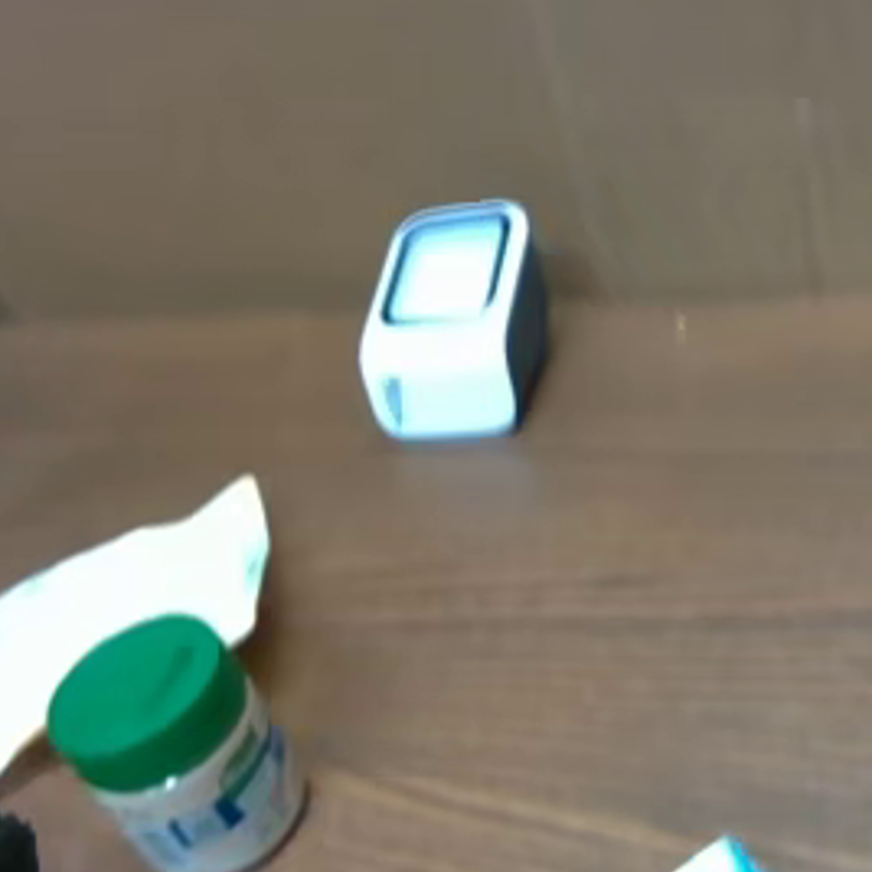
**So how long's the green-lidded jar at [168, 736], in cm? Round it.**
~10 cm.

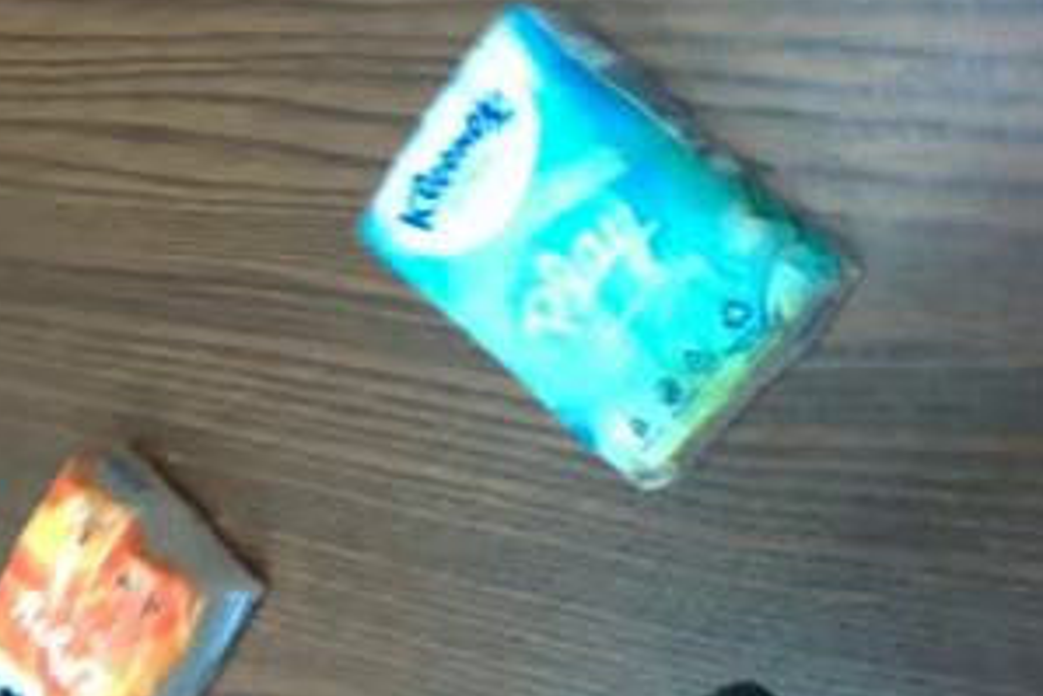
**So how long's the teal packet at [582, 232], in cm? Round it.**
~7 cm.

